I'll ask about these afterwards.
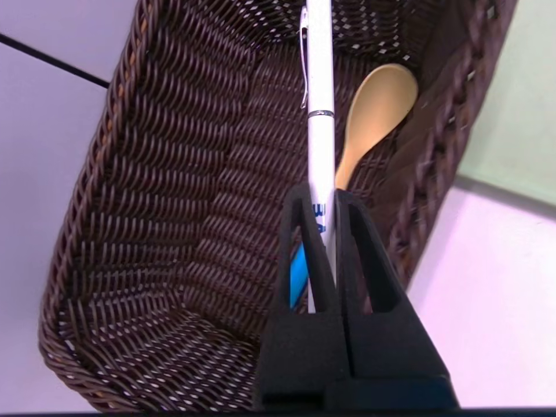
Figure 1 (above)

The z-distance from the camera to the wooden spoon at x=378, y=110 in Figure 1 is 24 cm.
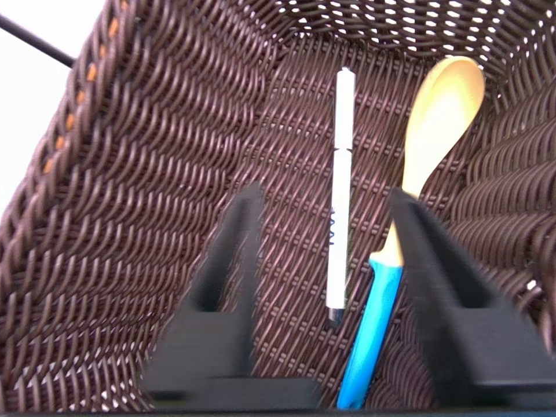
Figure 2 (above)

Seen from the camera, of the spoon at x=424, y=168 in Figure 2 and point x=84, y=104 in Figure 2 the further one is the spoon at x=424, y=168 in Figure 2.
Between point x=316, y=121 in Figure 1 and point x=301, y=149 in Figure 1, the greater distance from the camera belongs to point x=301, y=149 in Figure 1.
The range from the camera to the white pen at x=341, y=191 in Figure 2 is 20 cm.
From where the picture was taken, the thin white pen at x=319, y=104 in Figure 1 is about 14 cm away.
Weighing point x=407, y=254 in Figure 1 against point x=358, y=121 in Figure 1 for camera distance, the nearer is point x=407, y=254 in Figure 1.
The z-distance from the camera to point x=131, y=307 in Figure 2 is 21 cm.
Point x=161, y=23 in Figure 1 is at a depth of 23 cm.
